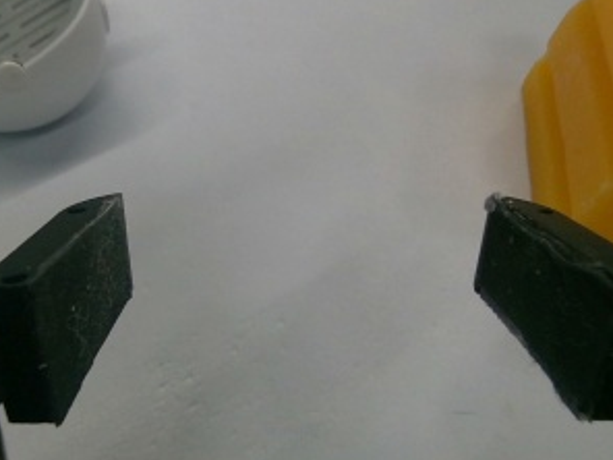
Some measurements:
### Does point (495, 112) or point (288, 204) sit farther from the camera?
point (495, 112)

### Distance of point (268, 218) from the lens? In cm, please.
18.6 centimeters

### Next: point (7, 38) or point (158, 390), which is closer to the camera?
point (158, 390)

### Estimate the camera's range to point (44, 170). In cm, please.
19.1 centimeters

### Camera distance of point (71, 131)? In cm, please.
20.4 centimeters

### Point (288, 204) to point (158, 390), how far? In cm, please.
8.9 centimeters

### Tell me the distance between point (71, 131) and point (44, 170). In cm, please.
2.5 centimeters

